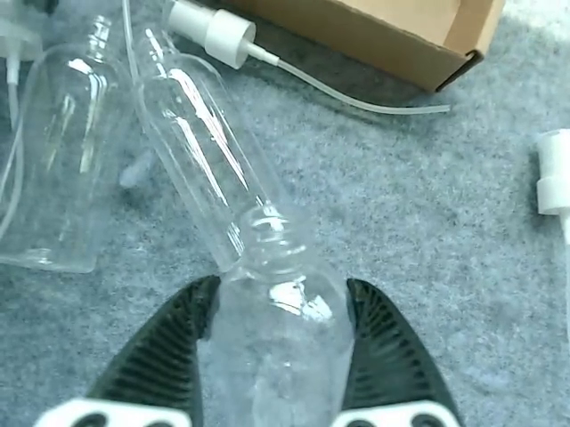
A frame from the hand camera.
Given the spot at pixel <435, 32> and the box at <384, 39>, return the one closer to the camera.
The box at <384, 39> is closer to the camera.

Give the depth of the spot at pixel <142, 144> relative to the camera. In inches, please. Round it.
The camera is 8 inches from the spot at pixel <142, 144>.

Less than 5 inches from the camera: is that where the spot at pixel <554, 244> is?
No.

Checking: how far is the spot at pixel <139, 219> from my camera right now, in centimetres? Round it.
It's about 19 centimetres away.

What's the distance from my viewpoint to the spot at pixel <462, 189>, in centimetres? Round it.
I'd say 21 centimetres.

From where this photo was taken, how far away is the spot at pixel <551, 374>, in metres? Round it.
The camera is 0.20 metres from the spot at pixel <551, 374>.

